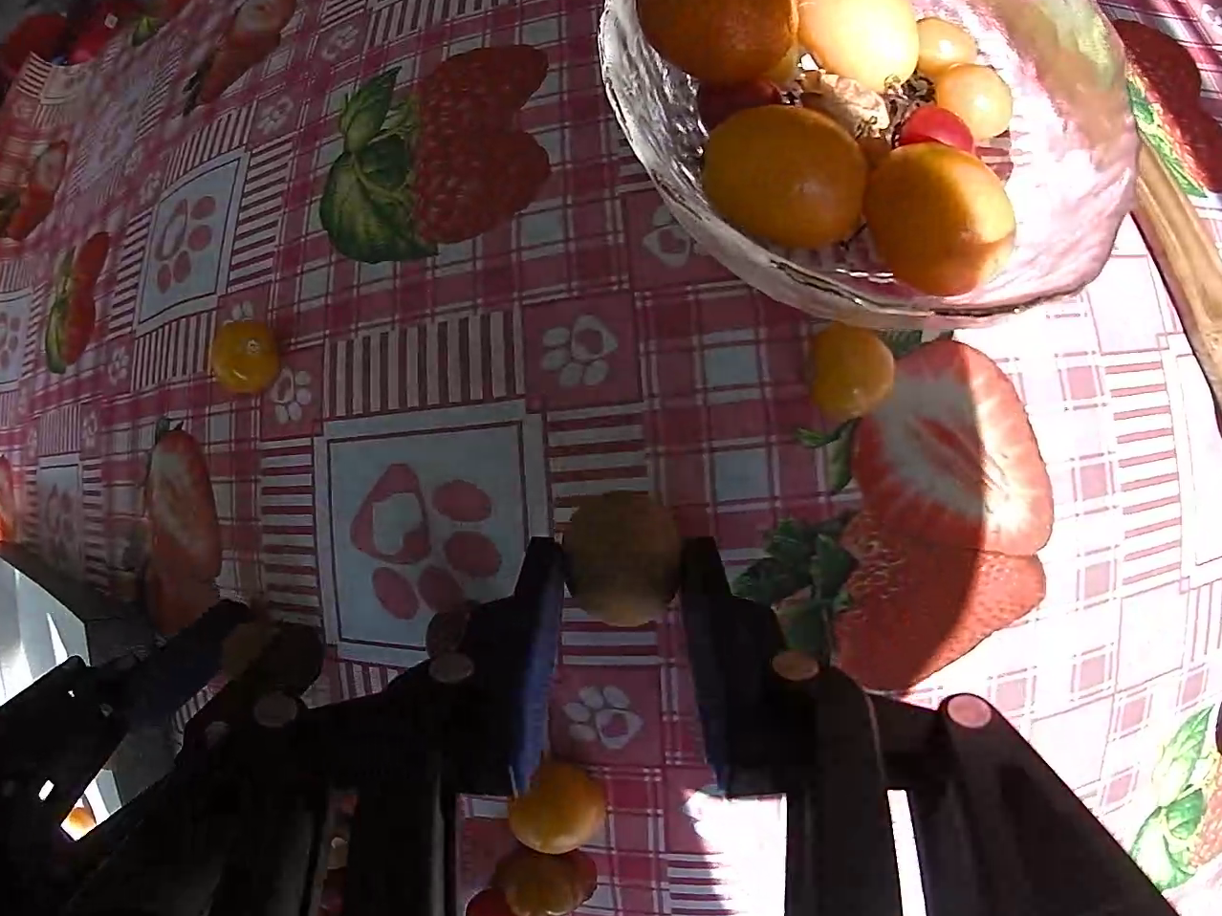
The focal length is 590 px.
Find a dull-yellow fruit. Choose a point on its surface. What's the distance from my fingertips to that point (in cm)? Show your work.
Where the fingertips would meet: pixel (623, 570), depth ≈ 12.9 cm
Dull-yellow fruit: pixel (621, 557), depth ≈ 10.8 cm
Ahead = object depth - fingertip depth = 10.8 - 12.9 = -2.1 cm
Right of the fingertips ≈ -0.1 cm
Down from the fingertips ≈ -0.9 cm
Straight-line distance = sqrt(ahead^2 + right^2 + down^2) = sqrt((-2.1)^2 + (-0.1)^2 + (-0.9)^2) = 2.3 cm
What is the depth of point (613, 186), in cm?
15.0
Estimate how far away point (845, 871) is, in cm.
4.2
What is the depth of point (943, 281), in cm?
10.5
